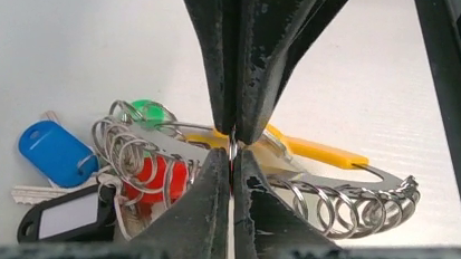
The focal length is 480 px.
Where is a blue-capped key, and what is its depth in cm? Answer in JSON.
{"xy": [53, 149], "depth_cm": 22.8}
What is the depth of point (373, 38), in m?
0.319
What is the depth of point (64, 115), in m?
0.252
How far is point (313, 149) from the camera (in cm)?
24.9
